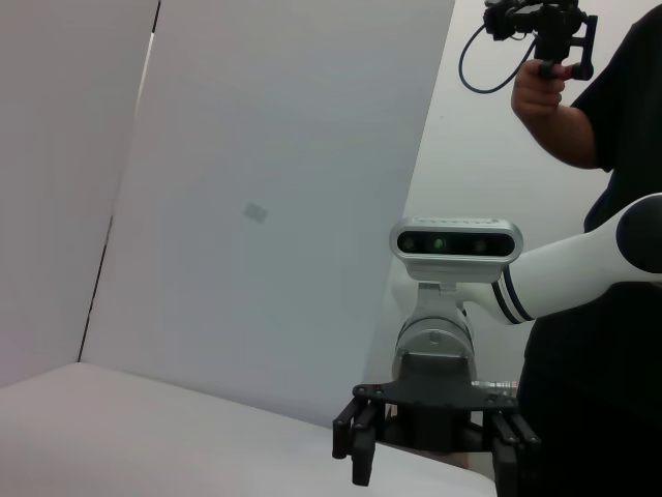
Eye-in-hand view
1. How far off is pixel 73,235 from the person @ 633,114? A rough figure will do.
Approximately 30 inches
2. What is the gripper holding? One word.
Nothing
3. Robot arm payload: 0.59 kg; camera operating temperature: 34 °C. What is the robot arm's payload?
The robot arm's payload is 0.59 kg.
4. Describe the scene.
A white robot arm with a dark two-fingered gripper and a silver camera mounted on it reaches over a white surface. Pale panels form the background, one with a small grey square mark. On the right, someone in black clothing holds up a dark handheld device with a cable.
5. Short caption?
Robot arm beside a person holding a device
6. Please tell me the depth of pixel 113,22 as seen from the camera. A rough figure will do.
Approximately 32 inches
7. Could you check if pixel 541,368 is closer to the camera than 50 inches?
Yes
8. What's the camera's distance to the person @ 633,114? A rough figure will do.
Approximately 34 inches
